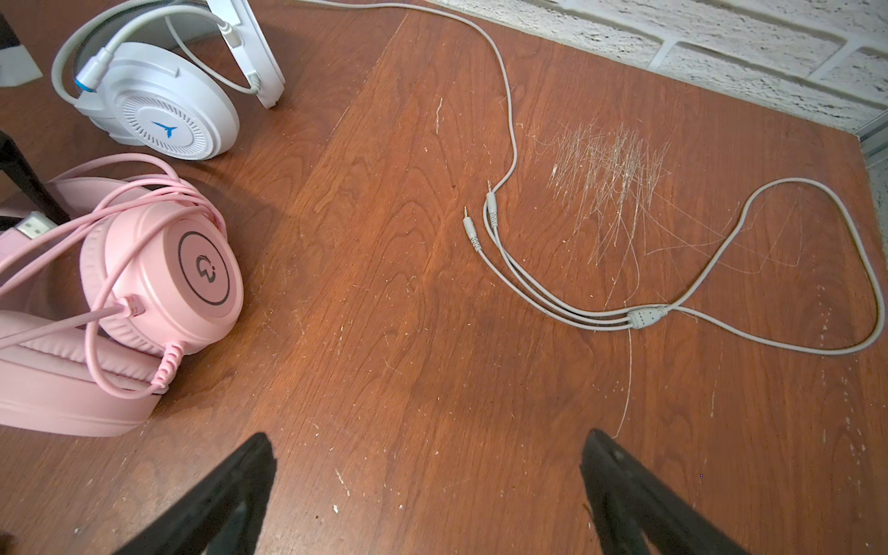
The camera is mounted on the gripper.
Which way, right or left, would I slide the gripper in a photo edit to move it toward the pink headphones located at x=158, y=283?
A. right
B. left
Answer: B
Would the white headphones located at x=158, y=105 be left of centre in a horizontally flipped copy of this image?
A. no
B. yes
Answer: A
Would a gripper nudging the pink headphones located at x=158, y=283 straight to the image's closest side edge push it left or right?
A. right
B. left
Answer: B
